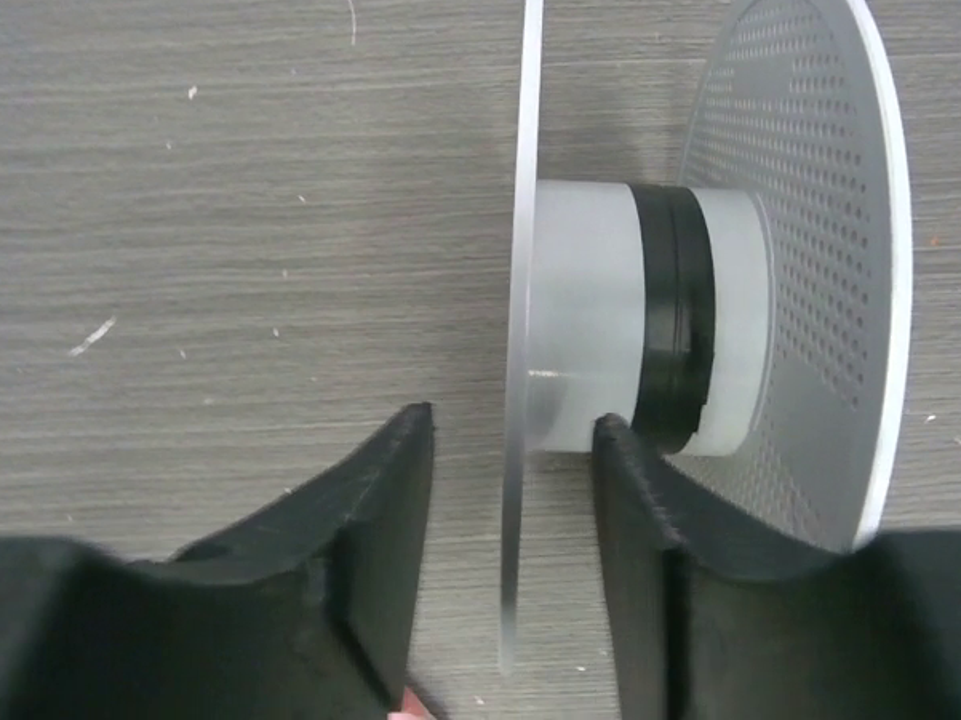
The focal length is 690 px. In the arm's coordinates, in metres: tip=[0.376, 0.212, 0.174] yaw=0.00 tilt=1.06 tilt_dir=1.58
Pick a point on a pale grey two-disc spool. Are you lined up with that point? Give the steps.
Pale grey two-disc spool: pixel (793, 132)
Where the gripper would land if it went straight down: (523, 451)
Gap right in the image ≈ 0.069 m
Gap up in the image ≈ 0.072 m
Image right, in the arm's axes = (cos(yaw), sin(yaw)) = (cos(0.00), sin(0.00)) = (1.000, 0.000)
Image up, in the arm's axes = (-sin(yaw), cos(yaw)) = (0.000, 1.000)
Move = gap right × image right + gap up × image up = 0.069 × (1.000, 0.000) + 0.072 × (0.000, 1.000) = (0.069, 0.072) m
Target = tip + move = (0.376, 0.212) + (0.069, 0.072) = (0.445, 0.284) m
Length of the move = √(0.069² + 0.072²) = 0.100 m
Lined up (within 0.02 m)? 0.100 ≥ 0.02, so no
